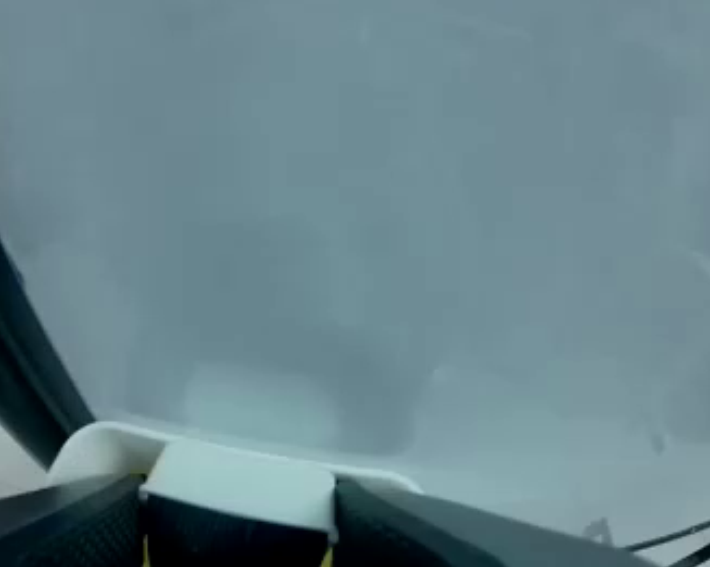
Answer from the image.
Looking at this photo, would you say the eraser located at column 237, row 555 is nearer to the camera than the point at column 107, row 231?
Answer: No
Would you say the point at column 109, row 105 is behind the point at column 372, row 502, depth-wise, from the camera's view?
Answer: No
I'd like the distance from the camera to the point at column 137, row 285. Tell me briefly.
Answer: It's about 6 cm away.
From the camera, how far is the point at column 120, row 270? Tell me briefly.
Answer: Roughly 5 cm.
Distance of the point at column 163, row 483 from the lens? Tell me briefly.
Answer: 7 cm.
